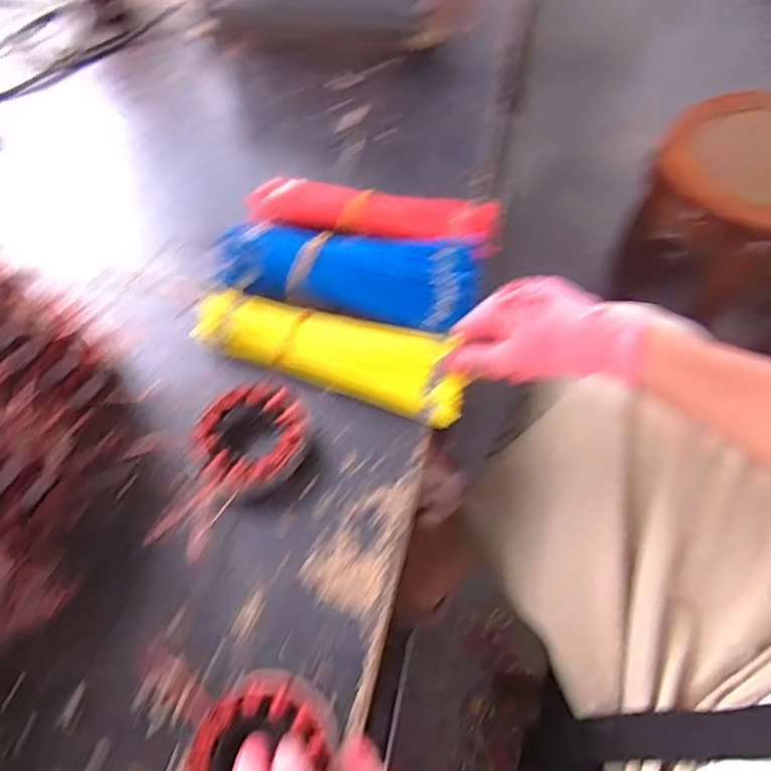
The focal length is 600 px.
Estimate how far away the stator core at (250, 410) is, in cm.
47.8
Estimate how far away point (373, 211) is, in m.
0.60
